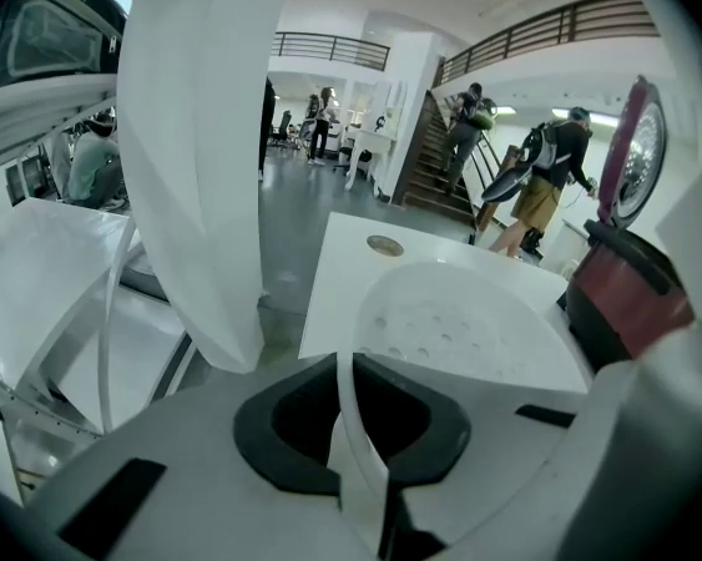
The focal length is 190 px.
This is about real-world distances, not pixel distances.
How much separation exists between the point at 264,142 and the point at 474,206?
302.2 cm

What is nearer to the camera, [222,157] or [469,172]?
[222,157]

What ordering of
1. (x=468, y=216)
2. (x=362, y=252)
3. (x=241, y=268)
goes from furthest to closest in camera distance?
(x=468, y=216) → (x=241, y=268) → (x=362, y=252)

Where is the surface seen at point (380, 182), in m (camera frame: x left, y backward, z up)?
(-0.390, -2.184, 1.237)

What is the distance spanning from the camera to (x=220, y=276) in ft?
1.26

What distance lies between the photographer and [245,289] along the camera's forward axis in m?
0.55

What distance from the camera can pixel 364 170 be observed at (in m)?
3.07

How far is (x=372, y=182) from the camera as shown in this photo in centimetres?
274.0

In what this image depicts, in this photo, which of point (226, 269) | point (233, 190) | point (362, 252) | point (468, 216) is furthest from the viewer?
point (468, 216)

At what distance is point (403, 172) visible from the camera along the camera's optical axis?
1.92 m

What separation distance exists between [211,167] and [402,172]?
213.2cm

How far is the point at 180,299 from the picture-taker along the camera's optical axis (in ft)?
1.35

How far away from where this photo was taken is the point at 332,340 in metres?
0.16

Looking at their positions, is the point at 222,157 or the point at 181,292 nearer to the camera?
the point at 222,157

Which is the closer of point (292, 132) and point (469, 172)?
point (469, 172)

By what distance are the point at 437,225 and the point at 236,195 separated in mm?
2237

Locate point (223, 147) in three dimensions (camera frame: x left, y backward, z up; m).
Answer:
(0.247, -0.268, 0.255)

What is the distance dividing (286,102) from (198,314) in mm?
5867

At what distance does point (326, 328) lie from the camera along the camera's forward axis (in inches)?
6.37

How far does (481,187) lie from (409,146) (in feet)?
4.95

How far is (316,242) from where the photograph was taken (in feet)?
4.32

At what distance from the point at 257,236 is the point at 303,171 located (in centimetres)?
254.6

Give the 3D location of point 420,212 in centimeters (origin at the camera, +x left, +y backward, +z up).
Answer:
(-92.1, -228.9, 87.8)
